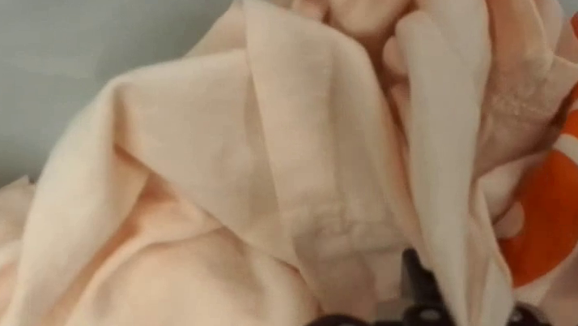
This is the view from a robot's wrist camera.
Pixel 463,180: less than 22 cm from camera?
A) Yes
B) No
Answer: A) Yes
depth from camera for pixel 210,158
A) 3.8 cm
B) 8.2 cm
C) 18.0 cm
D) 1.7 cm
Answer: C) 18.0 cm
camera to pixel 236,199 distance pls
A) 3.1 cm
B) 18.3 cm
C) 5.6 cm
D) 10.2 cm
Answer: B) 18.3 cm
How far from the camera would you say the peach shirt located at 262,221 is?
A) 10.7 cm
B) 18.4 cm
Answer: B) 18.4 cm
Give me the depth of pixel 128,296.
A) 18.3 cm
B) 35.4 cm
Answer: A) 18.3 cm
